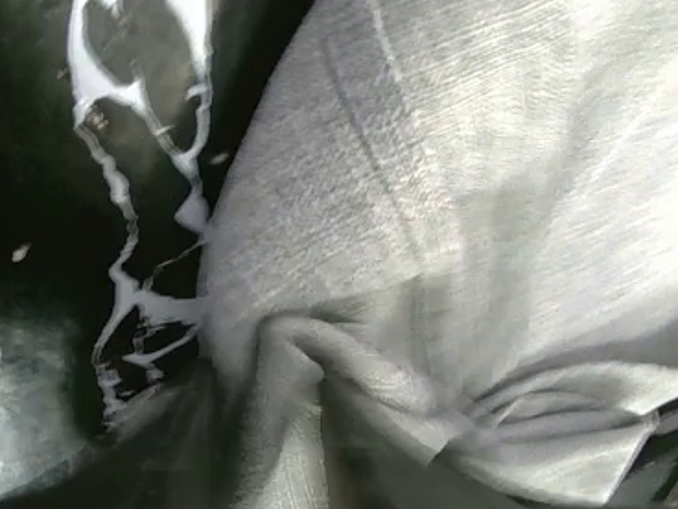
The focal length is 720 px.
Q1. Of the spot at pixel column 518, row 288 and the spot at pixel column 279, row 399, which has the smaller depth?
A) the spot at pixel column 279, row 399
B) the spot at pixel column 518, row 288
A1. A) the spot at pixel column 279, row 399

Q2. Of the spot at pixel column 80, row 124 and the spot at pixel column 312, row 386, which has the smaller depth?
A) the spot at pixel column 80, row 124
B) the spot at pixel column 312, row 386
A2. A) the spot at pixel column 80, row 124

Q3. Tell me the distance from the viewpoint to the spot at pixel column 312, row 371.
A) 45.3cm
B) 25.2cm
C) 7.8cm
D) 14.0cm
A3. D) 14.0cm

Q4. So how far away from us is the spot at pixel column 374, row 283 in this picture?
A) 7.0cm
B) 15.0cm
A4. B) 15.0cm

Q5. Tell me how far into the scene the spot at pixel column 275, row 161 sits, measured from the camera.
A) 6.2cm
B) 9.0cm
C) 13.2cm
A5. C) 13.2cm

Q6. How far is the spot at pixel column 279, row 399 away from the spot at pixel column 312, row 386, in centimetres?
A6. 0.7cm.

